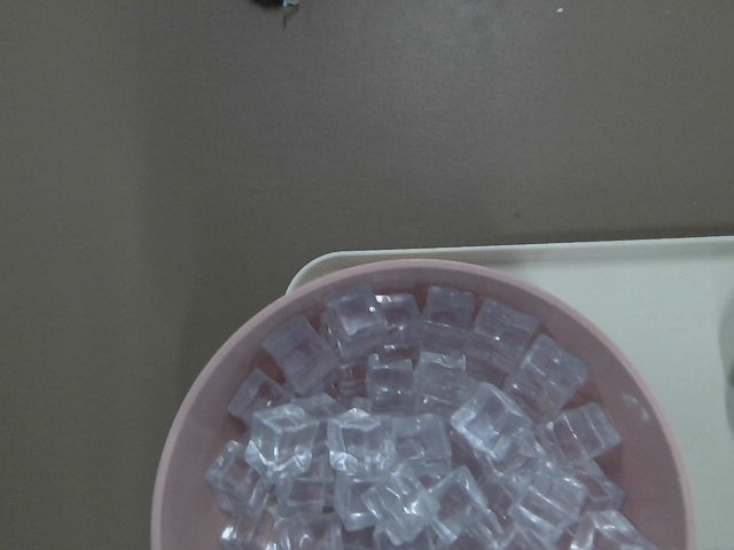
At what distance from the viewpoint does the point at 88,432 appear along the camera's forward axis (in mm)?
303

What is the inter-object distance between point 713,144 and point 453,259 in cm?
16.3

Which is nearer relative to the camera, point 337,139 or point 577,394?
point 577,394

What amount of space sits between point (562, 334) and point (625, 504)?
7.9cm

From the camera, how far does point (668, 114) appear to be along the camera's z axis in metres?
0.304

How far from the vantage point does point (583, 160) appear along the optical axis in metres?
0.304

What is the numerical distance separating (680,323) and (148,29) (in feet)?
1.153

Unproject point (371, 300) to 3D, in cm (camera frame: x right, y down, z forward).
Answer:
(0.1, 1.1, 22.1)

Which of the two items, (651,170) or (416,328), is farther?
(651,170)

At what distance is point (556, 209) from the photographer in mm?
303

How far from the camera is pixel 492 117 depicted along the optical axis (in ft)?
1.007

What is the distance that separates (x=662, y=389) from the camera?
29.3 cm

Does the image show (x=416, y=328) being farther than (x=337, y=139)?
No

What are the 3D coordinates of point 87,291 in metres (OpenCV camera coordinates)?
(-0.163, 0.011, 0.308)

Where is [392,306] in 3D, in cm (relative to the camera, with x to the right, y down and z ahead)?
(1.0, 1.4, 22.8)

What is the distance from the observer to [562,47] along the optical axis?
308 mm

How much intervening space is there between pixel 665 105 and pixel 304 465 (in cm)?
27.8

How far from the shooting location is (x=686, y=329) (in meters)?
0.294

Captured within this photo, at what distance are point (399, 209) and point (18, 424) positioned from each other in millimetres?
252

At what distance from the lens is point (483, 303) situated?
0.748 ft

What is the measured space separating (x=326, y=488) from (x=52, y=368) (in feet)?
0.601
